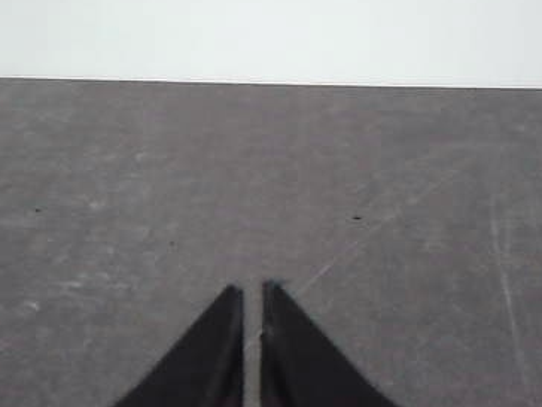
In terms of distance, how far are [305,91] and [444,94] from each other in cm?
15.0

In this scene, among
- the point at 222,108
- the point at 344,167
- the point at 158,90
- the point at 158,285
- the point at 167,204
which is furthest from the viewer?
the point at 158,90

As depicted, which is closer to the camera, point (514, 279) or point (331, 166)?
point (514, 279)

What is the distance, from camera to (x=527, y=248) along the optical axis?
457mm

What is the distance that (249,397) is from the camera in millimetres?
332

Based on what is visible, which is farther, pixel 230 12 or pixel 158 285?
pixel 230 12

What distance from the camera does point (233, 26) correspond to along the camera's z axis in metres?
0.709

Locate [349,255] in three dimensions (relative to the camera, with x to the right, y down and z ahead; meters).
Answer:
(0.050, 0.033, 0.442)

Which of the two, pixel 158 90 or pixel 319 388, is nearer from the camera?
pixel 319 388

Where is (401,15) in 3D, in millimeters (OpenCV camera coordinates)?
(139, -200, 709)

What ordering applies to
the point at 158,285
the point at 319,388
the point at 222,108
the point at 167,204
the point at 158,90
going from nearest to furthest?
the point at 319,388 < the point at 158,285 < the point at 167,204 < the point at 222,108 < the point at 158,90

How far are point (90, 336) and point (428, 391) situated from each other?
0.175 metres

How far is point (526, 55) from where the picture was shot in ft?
2.407

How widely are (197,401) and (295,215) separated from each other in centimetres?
40.2

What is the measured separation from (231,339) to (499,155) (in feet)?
1.738

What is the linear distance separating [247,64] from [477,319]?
42.9 centimetres

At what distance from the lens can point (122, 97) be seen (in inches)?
26.93

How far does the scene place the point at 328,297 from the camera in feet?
1.318

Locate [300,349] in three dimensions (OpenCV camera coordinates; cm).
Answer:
(0.4, 2.1, 10.0)

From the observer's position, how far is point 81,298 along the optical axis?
0.391 meters

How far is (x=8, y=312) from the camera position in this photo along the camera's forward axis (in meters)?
0.377

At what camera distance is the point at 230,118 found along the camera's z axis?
643 mm

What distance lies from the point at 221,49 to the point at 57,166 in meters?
0.256
